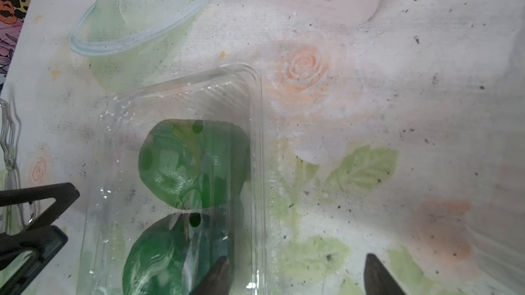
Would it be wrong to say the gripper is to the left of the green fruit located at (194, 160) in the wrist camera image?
Yes.
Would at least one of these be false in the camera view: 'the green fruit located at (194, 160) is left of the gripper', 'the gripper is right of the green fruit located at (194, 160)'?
No.
